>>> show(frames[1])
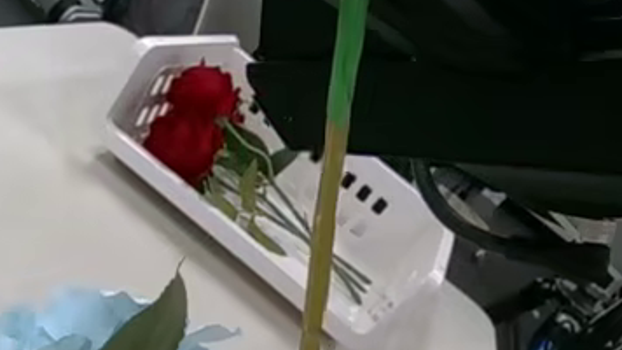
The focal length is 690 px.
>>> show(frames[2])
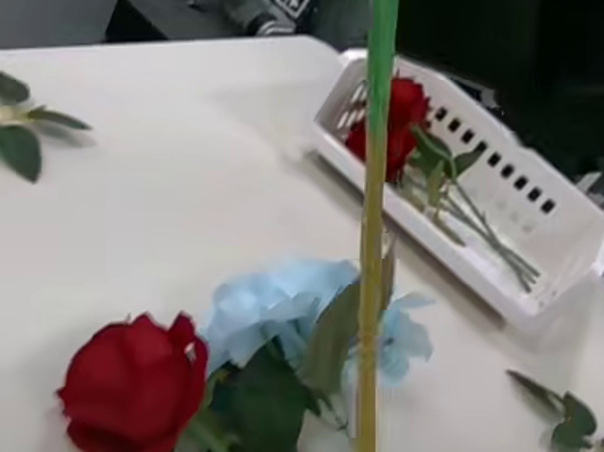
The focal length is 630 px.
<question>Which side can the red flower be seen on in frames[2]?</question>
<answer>right</answer>
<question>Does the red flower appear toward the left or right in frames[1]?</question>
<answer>left</answer>
